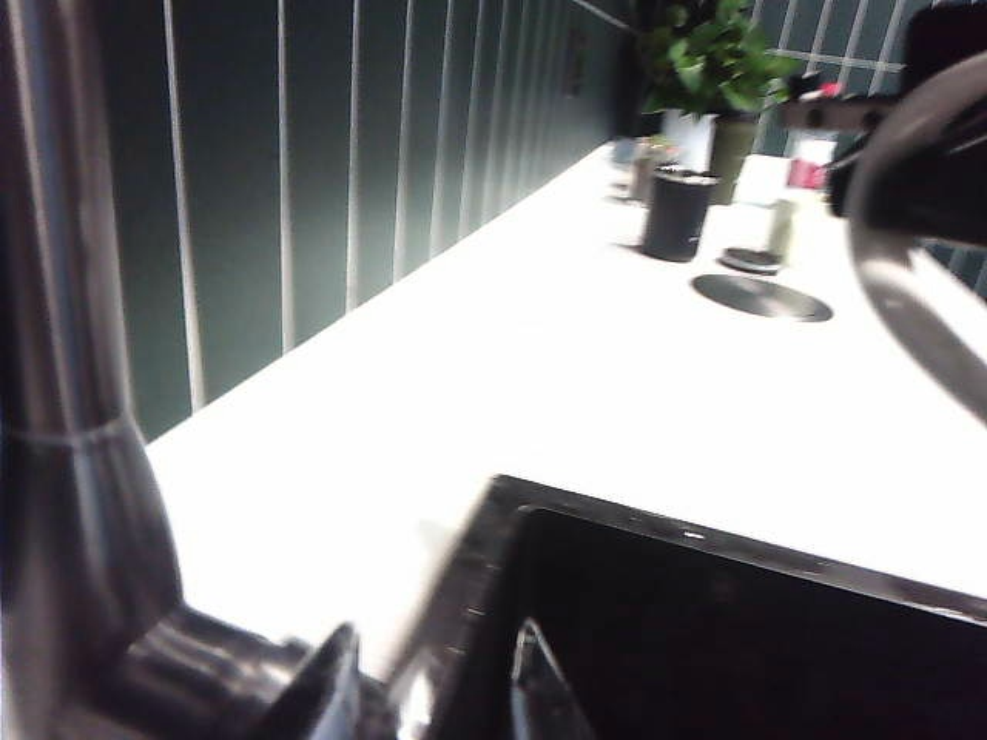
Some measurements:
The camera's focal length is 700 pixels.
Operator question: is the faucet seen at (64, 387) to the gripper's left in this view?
yes
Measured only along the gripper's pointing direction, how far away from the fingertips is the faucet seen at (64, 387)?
0.054 m
